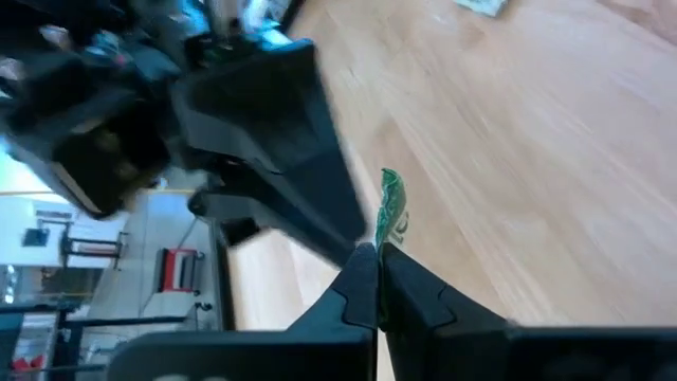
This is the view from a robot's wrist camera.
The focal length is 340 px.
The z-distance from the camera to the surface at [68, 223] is 406.9 cm.
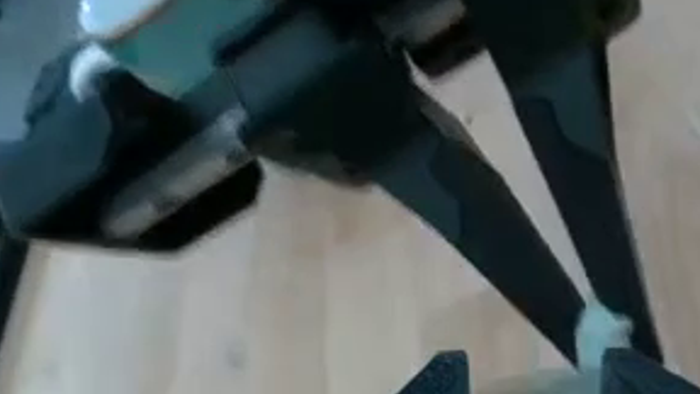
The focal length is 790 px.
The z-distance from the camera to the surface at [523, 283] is 13.7 cm.
